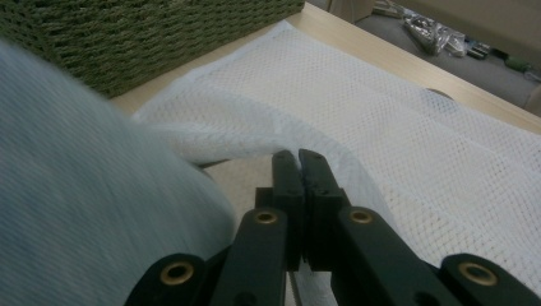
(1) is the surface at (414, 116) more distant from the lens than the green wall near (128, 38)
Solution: Yes
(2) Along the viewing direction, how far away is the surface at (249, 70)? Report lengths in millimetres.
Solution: The surface at (249, 70) appears at a camera distance of 335 mm.
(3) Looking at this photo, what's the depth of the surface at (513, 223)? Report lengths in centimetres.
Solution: The surface at (513, 223) lies at roughly 24.9 cm from the camera.
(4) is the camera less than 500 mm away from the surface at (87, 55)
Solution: Yes
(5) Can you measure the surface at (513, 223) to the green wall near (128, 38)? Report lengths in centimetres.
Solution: The direct distance between the surface at (513, 223) and the green wall near (128, 38) works out to 38.7 cm.
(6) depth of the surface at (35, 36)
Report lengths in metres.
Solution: From the lens, the surface at (35, 36) is about 0.205 m away.
